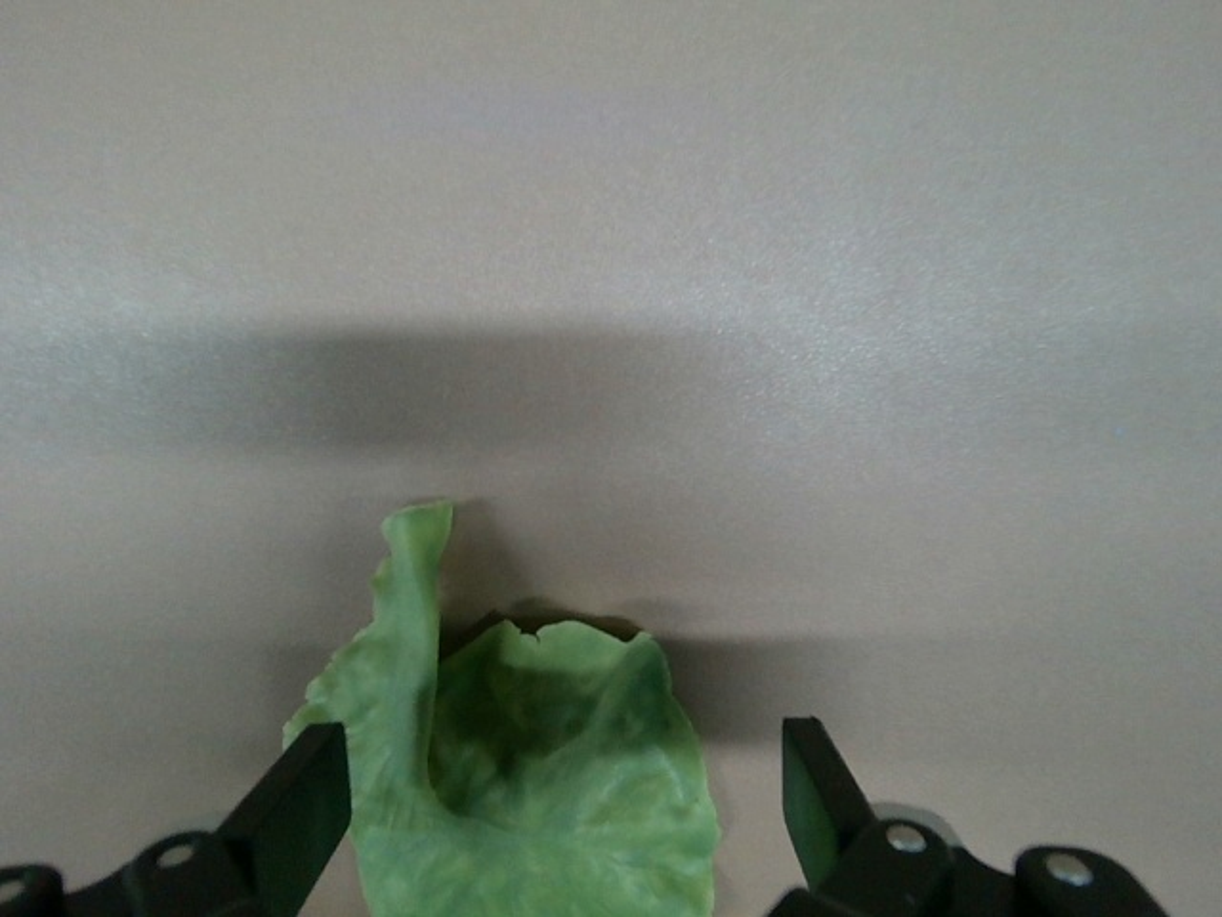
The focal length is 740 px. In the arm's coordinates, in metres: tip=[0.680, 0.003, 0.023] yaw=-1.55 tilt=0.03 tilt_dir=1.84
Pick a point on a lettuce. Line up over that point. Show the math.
Lettuce: pixel (516, 784)
Going straight down, the gripper lands at: (571, 700)
Error right in the image ≈ -0.014 m
Error up in the image ≈ -0.022 m
Image right, in the arm's axes = (cos(yaw), sin(yaw)) = (cos(-1.55), sin(-1.55)) = (0.021, -1.000)
Image up, in the arm's axes = (-sin(yaw), cos(yaw)) = (1.000, 0.021)
Move = error right × image right + error up × image up = -0.014 × (0.021, -1.000) + (-0.022) × (1.000, 0.021) = (-0.022, 0.014) m
New position = tip + move = (0.680, 0.003) + (-0.022, 0.014) = (0.658, 0.017) m
Distance to move = √((-0.022)² + 0.014²) = 0.026 m
Lined up already (within 0.02 m)? 0.026 ≥ 0.02, so no
